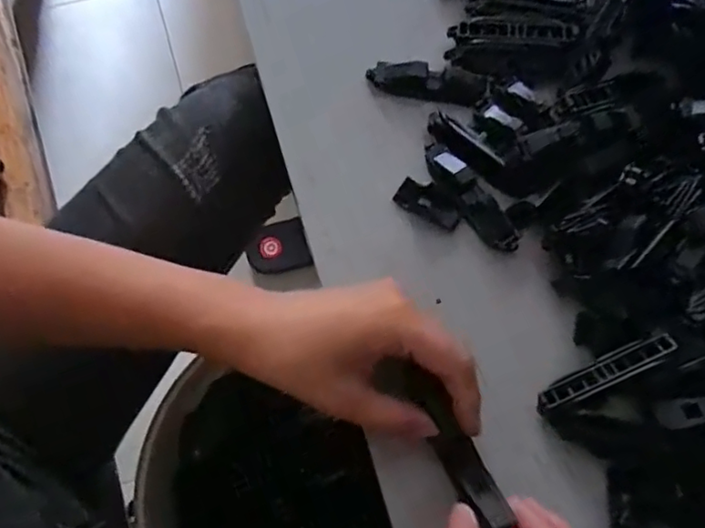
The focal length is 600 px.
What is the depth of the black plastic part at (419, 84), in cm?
37.8
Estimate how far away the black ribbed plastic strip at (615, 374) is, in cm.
32.1
